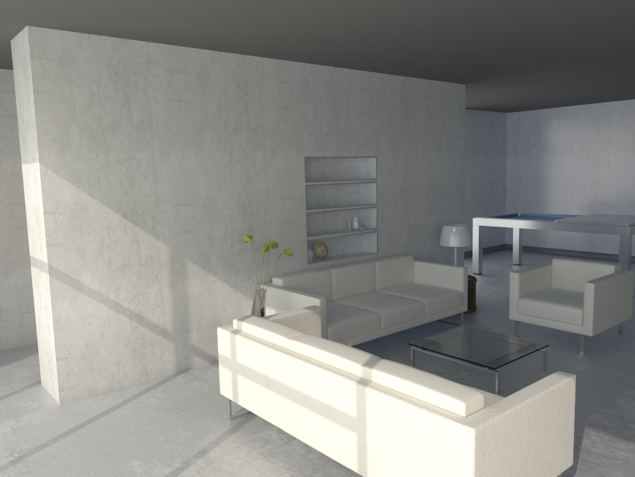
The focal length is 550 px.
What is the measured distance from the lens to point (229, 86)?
174 inches

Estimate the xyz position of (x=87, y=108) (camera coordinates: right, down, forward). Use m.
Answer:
(-1.57, -0.88, 3.75)

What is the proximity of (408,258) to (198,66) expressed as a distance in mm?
2781

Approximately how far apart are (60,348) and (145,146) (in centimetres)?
152

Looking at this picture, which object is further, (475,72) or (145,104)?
(475,72)

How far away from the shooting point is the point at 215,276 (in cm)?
448

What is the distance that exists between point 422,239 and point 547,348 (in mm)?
1900

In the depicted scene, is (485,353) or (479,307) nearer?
(485,353)

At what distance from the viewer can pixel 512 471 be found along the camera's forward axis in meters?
2.21

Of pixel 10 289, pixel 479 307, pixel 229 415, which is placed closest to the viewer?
pixel 229 415

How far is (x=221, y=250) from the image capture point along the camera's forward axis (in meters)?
4.50

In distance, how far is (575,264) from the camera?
509 centimetres

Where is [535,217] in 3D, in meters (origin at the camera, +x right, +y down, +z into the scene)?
(3.22, -0.32, 8.14)

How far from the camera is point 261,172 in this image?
470cm

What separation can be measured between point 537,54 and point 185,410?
4.09 metres

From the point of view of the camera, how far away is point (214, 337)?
4518 millimetres

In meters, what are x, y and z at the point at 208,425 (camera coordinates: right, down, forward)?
(-0.67, 1.16, 3.40)

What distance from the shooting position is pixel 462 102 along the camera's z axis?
6400 millimetres

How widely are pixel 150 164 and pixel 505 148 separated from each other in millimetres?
7612

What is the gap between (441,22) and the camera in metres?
3.64

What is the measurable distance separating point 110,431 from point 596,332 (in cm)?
374

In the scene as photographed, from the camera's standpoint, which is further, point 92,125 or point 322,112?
point 322,112

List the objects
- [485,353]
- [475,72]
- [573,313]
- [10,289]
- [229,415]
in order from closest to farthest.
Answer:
[229,415]
[485,353]
[573,313]
[10,289]
[475,72]
